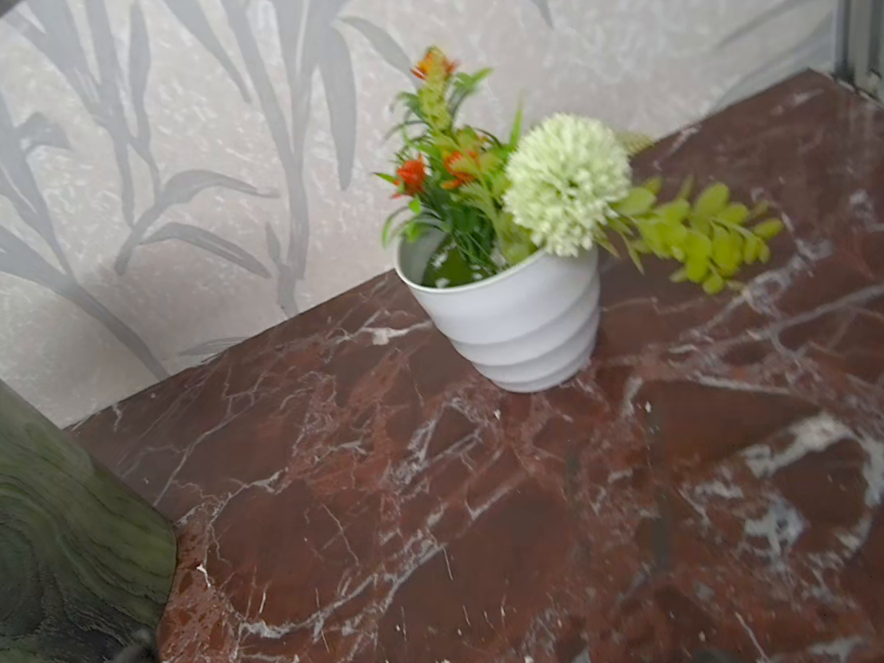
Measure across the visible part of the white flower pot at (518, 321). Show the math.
Real size ≈ 11.6 cm
Edge pixels: (424, 308), (597, 323)
Size in the image = √((597 - 424)² + (323 - 308)²) = 174 px
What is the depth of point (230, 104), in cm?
50.9
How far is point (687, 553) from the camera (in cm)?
27.7
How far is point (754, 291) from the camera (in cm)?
35.9
